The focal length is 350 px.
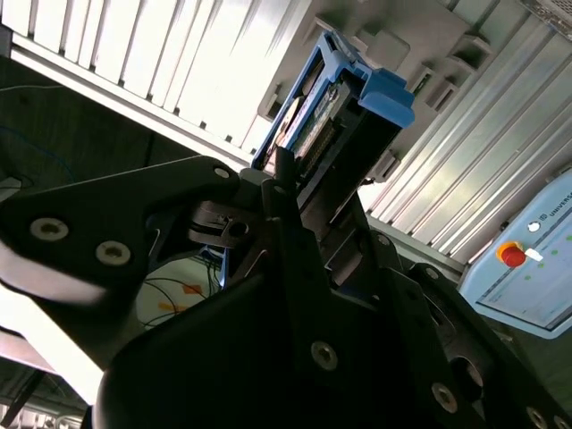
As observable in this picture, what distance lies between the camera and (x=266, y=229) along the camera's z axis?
102 mm

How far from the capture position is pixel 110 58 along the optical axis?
17.90 inches

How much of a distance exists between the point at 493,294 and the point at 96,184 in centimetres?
63.2

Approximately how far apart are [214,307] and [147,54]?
0.465m

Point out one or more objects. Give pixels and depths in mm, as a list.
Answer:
- disk (334, 95): 144 mm

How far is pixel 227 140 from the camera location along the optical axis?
50.6 cm

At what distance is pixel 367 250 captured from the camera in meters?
0.121

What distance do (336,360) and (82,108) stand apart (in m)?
1.551

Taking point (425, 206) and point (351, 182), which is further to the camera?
point (425, 206)

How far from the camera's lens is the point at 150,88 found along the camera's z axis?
47.4 centimetres

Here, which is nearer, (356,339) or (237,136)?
(356,339)

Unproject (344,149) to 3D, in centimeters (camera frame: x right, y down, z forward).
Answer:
(2.2, -2.3, 13.3)

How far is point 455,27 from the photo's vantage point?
0.402m

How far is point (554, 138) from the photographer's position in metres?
0.468

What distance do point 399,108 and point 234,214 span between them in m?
0.066

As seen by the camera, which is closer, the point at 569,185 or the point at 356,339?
the point at 356,339

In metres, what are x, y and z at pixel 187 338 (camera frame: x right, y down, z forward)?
(-0.018, 0.023, 0.065)

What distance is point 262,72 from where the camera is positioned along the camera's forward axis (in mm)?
452
